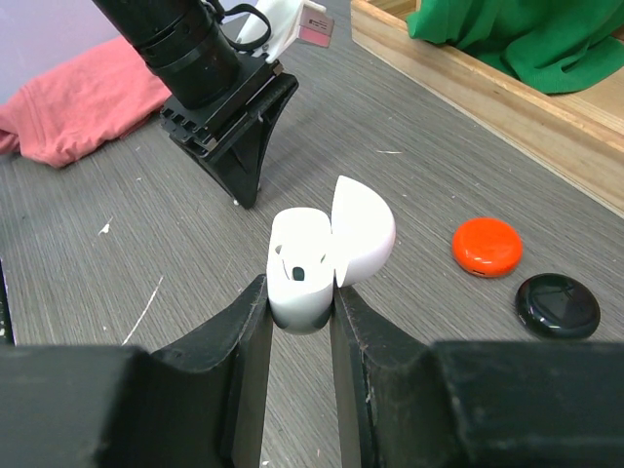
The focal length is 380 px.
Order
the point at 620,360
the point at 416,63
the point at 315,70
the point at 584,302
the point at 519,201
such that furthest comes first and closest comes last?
the point at 315,70, the point at 416,63, the point at 519,201, the point at 584,302, the point at 620,360

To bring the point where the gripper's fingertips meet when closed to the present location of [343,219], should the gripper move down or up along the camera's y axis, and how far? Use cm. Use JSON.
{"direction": "up", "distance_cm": 2.3}

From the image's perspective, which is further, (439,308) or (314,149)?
(314,149)

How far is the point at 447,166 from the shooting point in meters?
0.363

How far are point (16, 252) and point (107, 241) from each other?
0.317ft

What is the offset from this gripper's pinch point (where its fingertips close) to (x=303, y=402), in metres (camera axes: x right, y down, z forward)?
(0.000, 0.090, 0.101)

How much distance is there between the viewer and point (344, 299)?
0.114m

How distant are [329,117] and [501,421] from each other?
431 mm

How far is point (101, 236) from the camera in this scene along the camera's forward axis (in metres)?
0.369

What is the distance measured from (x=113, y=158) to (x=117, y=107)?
75mm

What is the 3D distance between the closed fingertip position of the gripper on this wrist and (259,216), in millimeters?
213

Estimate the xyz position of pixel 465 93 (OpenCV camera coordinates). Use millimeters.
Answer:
(163, -149, 390)

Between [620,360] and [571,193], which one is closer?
[620,360]

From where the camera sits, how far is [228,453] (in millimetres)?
73

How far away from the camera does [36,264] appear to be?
35.8 centimetres

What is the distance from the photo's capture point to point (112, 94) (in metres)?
0.481

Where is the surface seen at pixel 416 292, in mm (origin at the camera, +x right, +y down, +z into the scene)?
(83, 40, 288)

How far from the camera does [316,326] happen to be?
11.9 cm

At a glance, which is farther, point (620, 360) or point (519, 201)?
point (519, 201)

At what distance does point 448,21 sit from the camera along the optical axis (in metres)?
0.357

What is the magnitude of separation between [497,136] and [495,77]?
0.056 metres

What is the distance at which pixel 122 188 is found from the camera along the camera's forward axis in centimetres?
40.8

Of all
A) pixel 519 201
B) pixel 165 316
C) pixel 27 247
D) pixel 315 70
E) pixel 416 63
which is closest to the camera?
pixel 165 316

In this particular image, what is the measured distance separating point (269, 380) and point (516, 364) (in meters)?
0.249

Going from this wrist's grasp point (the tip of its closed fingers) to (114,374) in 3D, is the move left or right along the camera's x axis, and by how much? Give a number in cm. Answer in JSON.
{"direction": "left", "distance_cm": 1.6}

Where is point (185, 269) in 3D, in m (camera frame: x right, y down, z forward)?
(-0.104, 0.027, 0.330)

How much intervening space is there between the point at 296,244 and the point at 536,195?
29.1cm
